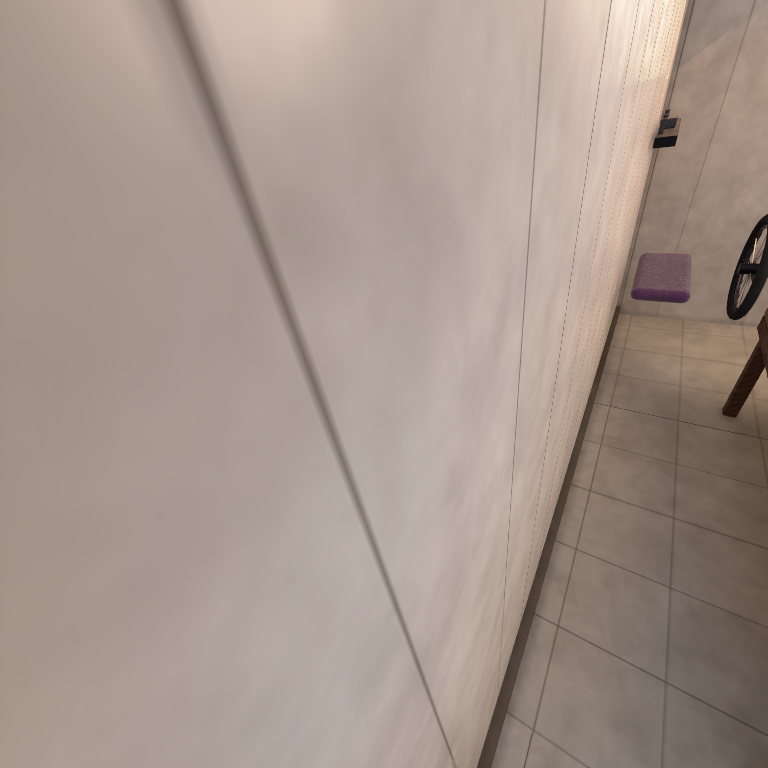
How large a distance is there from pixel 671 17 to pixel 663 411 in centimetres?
212.0

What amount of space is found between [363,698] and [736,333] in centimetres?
408.3

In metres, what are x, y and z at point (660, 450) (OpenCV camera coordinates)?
(1.733, 0.417, 2.241)

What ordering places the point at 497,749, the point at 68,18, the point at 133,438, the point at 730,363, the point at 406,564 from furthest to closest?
the point at 730,363, the point at 497,749, the point at 406,564, the point at 133,438, the point at 68,18

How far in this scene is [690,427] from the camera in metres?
2.336

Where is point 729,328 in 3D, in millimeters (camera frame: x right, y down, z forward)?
(2951, -474, 3054)

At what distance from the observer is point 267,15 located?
0.093m

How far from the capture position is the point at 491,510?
1.588 ft

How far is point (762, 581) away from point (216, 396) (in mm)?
2491

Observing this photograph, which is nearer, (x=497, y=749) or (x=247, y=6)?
(x=247, y=6)

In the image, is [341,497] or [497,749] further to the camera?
[497,749]

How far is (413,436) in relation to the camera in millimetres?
224

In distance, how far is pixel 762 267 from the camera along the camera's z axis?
1780mm

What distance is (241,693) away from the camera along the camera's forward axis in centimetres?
14.1

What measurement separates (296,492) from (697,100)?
3.756 meters

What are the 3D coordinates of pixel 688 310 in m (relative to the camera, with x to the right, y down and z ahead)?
(2.722, -0.657, 3.197)

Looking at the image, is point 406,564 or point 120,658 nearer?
point 120,658

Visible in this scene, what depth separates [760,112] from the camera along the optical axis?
234.4 cm

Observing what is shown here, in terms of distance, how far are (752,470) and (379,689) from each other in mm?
2757

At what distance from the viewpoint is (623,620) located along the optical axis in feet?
5.237

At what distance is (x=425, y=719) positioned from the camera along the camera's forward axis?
42.3 centimetres

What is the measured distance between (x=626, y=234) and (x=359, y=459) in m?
2.492

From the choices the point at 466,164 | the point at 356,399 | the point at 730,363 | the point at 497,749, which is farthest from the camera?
the point at 730,363
